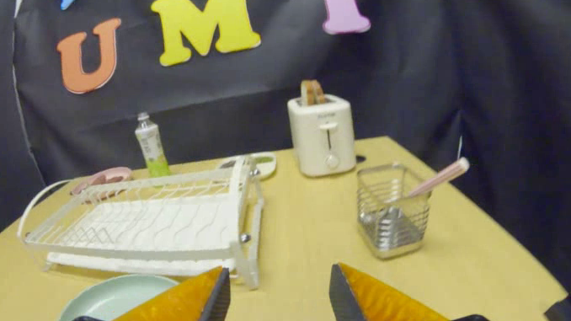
With the camera held level facing north, which way from centre lies the small green bottle at column 151, row 146, east or west? Answer: west
Would turning the camera left reduce the error in centring the small green bottle at column 151, row 146? Answer: yes
